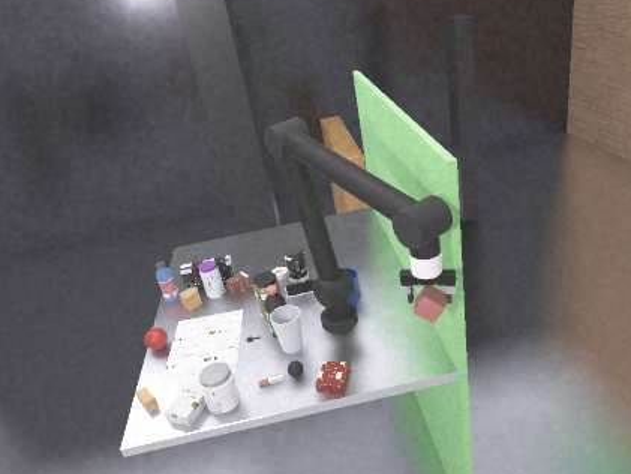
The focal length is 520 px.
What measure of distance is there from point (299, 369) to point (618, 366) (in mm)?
1417

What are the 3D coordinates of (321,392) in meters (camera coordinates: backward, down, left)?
(-1.299, 0.392, -0.015)

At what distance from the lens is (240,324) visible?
1.617 m

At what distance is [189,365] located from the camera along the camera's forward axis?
148.9 centimetres

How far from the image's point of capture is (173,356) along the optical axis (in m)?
1.539

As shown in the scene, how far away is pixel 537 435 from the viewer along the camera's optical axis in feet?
5.926

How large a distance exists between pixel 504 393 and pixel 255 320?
1056 mm

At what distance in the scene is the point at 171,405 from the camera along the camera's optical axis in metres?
1.311

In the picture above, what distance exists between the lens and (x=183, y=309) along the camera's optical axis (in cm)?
175.1

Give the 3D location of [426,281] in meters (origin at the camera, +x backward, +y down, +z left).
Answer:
(-1.097, 0.097, -0.236)

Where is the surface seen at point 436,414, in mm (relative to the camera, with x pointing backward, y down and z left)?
(-1689, 588, -399)

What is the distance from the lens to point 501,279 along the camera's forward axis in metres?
2.653

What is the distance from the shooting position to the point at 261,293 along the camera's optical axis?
1.561 meters

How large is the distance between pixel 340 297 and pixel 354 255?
426mm

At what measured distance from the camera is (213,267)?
172.7 cm

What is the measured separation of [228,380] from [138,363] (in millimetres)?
1493
